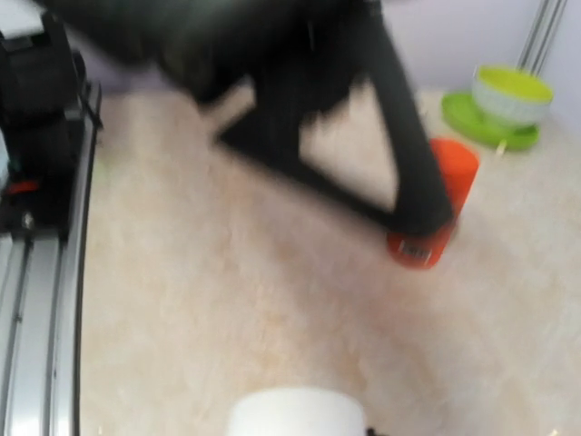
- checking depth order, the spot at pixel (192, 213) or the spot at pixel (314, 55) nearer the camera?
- The spot at pixel (314, 55)
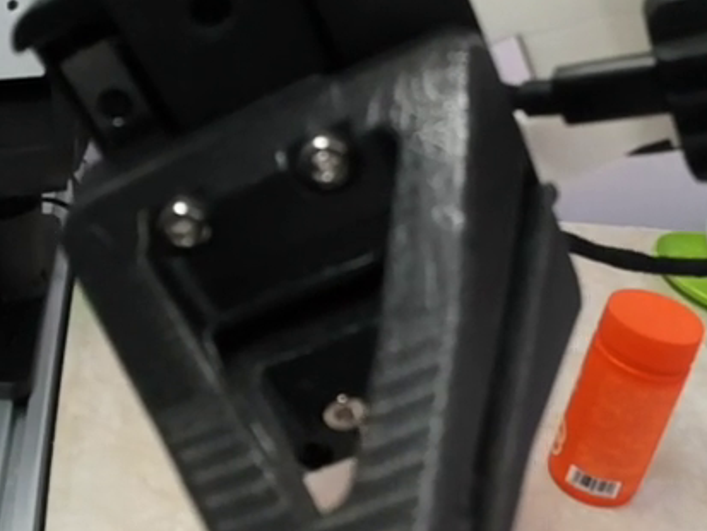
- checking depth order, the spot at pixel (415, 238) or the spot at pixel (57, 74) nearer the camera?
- The spot at pixel (415, 238)
